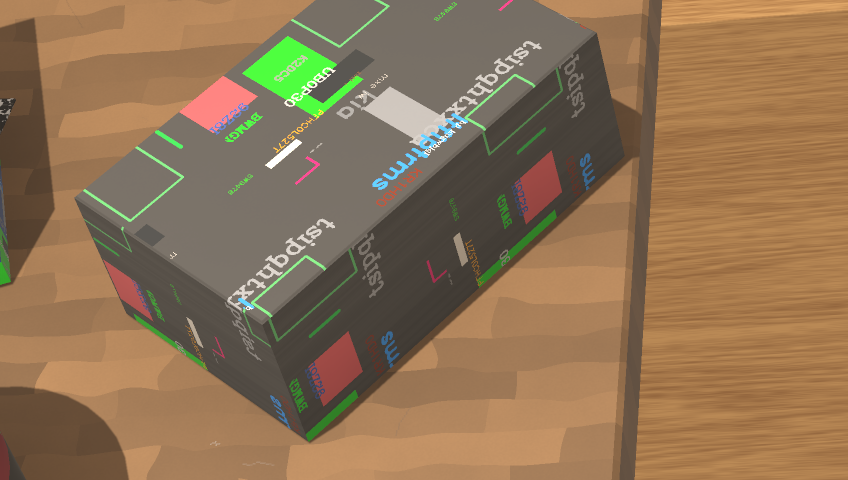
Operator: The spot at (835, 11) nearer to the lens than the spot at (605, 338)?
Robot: no
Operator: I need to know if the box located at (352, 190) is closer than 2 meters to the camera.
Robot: yes
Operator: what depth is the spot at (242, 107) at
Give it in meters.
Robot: about 0.873 meters
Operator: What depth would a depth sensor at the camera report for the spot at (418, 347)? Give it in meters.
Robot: about 0.866 meters
